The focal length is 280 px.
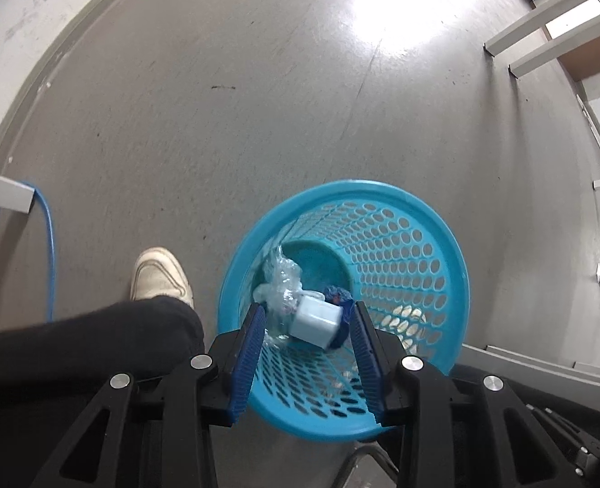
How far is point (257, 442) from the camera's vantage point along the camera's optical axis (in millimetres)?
454

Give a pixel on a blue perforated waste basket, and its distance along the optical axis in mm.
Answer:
(417,207), 255 mm

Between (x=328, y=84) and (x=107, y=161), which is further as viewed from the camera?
(x=328, y=84)

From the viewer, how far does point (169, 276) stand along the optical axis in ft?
1.241

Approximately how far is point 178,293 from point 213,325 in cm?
10.2

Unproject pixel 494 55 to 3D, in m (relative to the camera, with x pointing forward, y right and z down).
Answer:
(0.658, 0.716, -0.701)

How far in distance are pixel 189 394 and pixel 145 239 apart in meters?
0.433

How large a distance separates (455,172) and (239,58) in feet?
1.808

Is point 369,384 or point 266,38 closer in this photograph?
point 369,384

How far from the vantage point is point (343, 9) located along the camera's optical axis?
0.521 m

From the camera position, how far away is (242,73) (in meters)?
0.466

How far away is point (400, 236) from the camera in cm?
31.1

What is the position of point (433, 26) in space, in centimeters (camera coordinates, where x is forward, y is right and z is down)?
(59.5, 41.4, -68.3)

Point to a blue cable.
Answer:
(52, 252)

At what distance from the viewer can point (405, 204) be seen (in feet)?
0.838

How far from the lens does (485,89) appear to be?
634mm

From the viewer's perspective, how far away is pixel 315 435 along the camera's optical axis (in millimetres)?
215

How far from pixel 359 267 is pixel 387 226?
14.0cm

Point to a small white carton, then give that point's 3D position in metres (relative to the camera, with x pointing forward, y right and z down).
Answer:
(318, 323), at (0.357, 0.024, 0.105)
